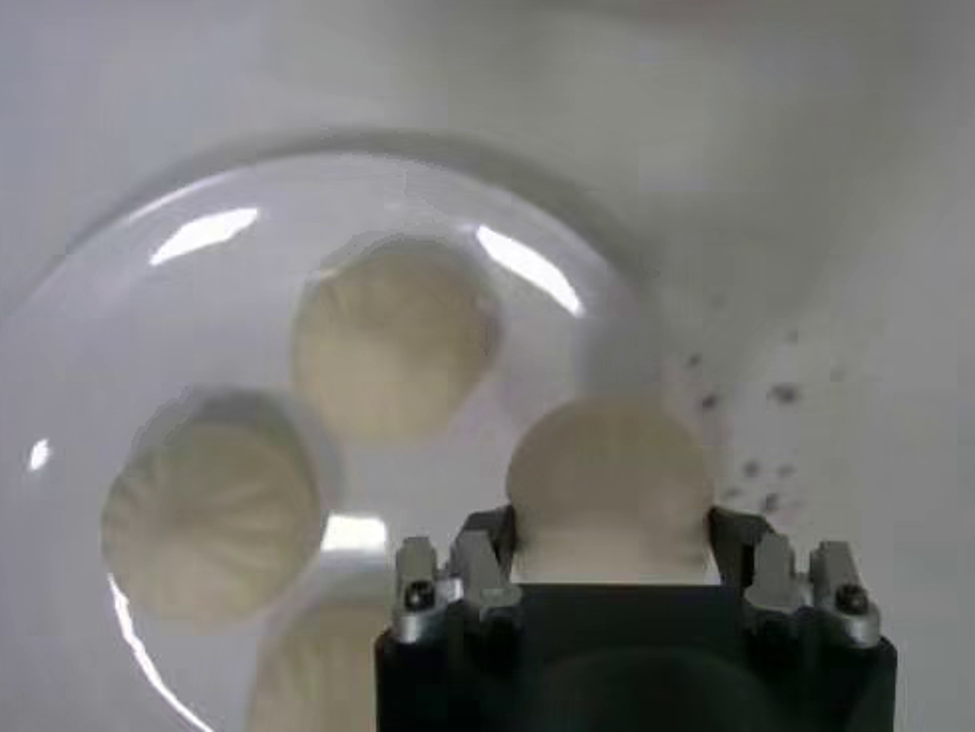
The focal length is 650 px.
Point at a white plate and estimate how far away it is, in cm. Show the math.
Position in the image: (148, 329)
Endpoints: (85, 241), (365, 591)
Apparent span = sqrt((365 - 85)^2 + (591 - 241)^2) = 448 px
Actual span ≈ 22.4 cm
Depth = focal length * actual span / apparent span = 650 * 22.4 / 448 = 32.5 cm
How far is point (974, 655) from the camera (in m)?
0.415
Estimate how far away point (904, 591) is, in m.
0.409
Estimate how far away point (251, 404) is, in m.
0.331
